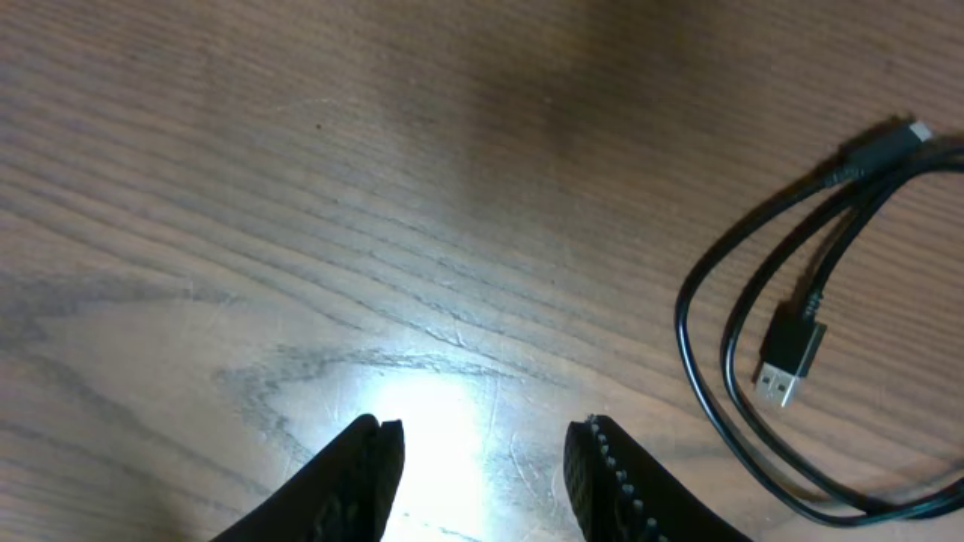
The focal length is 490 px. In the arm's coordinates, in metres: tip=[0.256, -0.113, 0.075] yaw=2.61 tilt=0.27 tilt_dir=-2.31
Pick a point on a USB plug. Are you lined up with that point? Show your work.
USB plug: pixel (791, 344)
Going straight down, the gripper lands at: (470, 319)
Error right in the picture ≈ 0.121 m
Error up in the picture ≈ -0.008 m
Picture right, in the arm's axes = (cos(yaw), sin(yaw)) = (cos(2.61), sin(2.61)) = (-0.862, 0.507)
Picture up, in the arm's axes = (-sin(yaw), cos(yaw)) = (-0.507, -0.862)
Move = error right × picture right + error up × picture up = 0.121 × (-0.862, 0.507) + (-0.008) × (-0.507, -0.862) = (-0.100, 0.068) m
Goal = tip + move = (0.256, -0.113) + (-0.100, 0.068) = (0.156, -0.045) m
Distance to move = √((-0.100)² + 0.068²) = 0.121 m
Lined up (within 0.02 m)? 0.121 ≥ 0.02, so no
